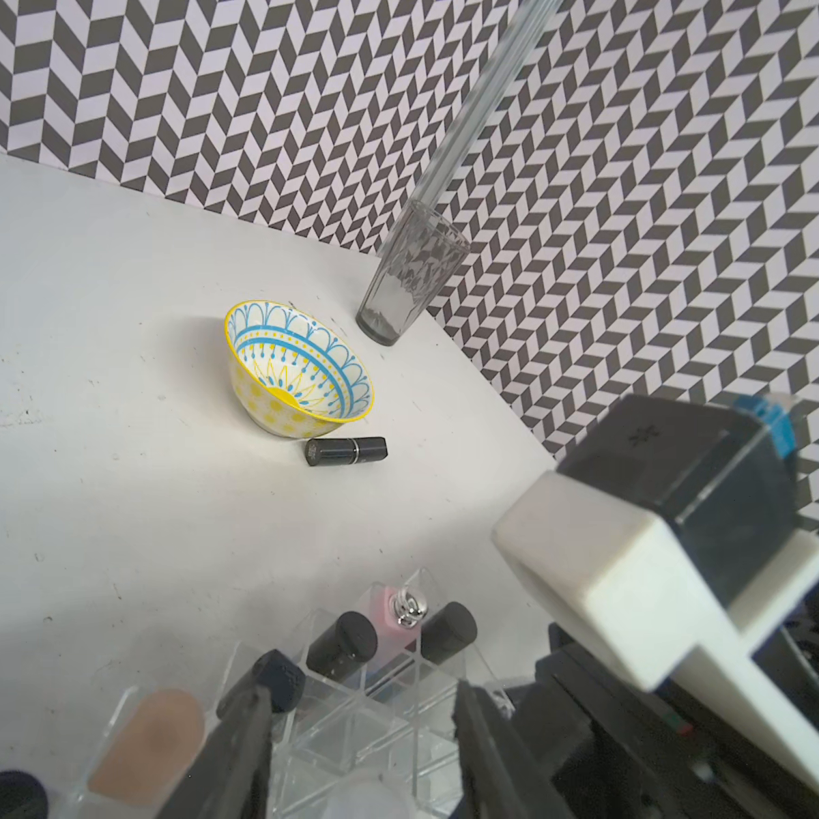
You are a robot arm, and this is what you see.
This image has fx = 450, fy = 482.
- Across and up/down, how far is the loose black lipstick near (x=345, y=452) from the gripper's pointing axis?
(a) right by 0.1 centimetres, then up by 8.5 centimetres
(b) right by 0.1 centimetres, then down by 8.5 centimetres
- b
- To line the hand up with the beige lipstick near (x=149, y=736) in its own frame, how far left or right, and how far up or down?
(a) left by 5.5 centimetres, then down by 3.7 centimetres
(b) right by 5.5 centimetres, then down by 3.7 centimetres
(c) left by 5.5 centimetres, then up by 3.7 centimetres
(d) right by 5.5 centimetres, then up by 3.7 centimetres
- a
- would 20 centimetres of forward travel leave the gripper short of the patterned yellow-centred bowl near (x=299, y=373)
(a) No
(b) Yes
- b
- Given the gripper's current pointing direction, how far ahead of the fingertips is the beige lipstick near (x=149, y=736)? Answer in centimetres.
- 1.6 centimetres
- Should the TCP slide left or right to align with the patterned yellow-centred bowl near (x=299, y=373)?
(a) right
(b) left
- b
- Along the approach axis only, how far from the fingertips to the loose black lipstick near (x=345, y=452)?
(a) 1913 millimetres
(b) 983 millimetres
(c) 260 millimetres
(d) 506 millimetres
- c
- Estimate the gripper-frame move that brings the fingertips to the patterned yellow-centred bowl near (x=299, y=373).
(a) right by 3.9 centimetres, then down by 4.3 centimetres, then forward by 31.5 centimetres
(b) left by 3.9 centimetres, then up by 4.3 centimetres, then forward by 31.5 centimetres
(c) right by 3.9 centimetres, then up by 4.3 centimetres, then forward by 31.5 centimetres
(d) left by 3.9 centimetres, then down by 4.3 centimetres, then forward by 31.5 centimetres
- d
